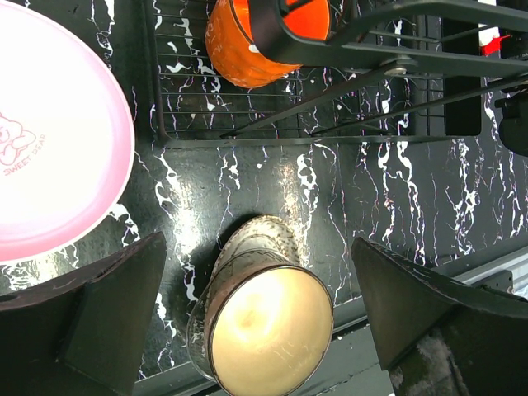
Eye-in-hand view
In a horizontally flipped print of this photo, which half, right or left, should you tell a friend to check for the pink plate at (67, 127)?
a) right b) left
a
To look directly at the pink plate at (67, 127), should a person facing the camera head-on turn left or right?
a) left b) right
b
